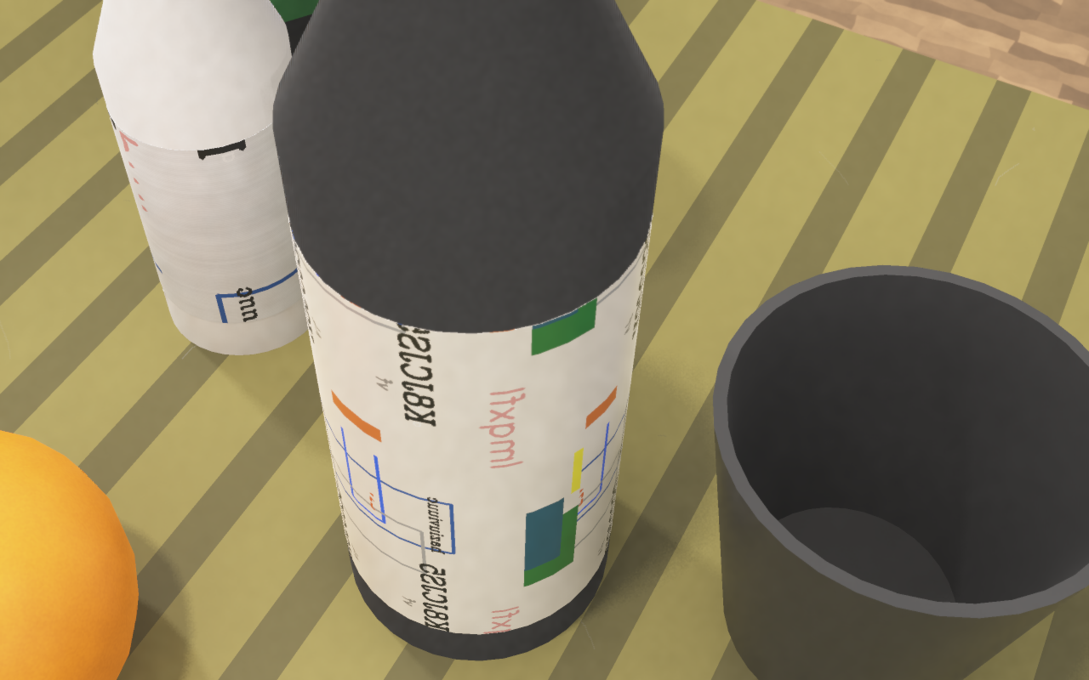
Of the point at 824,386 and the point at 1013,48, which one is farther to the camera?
the point at 1013,48

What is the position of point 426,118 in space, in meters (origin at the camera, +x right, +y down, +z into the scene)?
(-0.018, -0.034, 0.199)

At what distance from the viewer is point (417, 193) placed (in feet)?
0.671

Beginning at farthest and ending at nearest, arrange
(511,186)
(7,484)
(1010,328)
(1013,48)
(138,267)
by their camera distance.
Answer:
(1013,48), (138,267), (1010,328), (7,484), (511,186)

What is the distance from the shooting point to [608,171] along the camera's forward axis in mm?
212

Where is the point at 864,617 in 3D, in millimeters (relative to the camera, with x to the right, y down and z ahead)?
(63, 55, 256)

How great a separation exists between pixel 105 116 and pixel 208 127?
152 millimetres

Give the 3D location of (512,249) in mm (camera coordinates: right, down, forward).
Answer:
(-5, -15, 209)

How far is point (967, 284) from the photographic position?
29.8 cm

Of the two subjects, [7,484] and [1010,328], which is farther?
[1010,328]

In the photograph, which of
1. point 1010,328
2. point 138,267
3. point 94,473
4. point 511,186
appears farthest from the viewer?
point 138,267

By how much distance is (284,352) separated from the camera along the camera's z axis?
0.386 m

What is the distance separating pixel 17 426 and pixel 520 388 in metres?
0.193

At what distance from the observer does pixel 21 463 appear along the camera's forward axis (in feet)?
0.920

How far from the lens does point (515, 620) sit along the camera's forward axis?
1.023 ft

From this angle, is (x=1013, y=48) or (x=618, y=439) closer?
(x=618, y=439)

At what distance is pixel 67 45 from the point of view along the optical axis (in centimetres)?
47.2

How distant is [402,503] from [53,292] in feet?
0.591

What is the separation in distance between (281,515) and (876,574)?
0.159m

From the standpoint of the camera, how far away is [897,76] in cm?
47.4

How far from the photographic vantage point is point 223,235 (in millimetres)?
345

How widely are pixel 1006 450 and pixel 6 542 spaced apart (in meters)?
0.226

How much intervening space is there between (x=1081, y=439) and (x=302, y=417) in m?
0.206
